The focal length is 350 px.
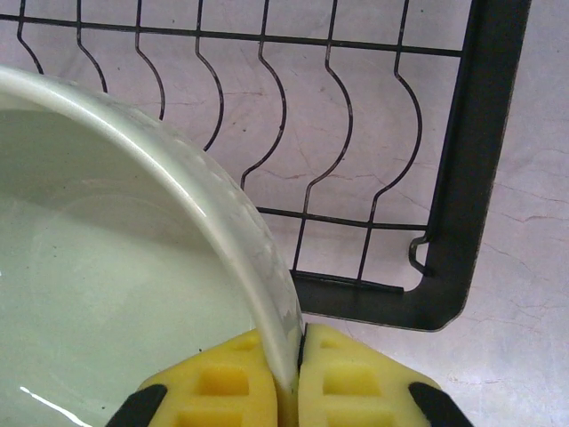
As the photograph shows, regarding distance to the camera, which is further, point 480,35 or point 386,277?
point 386,277

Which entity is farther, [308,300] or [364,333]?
[364,333]

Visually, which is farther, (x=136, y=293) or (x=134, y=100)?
(x=134, y=100)

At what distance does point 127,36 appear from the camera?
0.709 feet

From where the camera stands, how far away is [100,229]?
0.446ft

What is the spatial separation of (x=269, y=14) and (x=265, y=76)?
3.6 centimetres

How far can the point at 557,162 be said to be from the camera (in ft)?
0.64

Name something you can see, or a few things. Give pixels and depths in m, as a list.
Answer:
- pale green bowl [107, 294]: 0.143 m

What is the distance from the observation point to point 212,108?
0.21 m

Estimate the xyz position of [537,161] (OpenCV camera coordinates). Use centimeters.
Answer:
(14.5, -3.0, 19.5)

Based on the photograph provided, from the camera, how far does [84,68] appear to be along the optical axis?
0.726ft

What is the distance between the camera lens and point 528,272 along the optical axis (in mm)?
201

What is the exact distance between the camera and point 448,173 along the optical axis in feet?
0.56

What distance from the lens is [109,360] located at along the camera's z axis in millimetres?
146

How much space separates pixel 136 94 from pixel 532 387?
30.0 centimetres

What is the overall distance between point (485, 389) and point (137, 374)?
0.655ft

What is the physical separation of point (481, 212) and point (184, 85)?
0.18m

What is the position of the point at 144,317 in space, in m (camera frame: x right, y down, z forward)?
(-0.055, 0.041, 0.140)
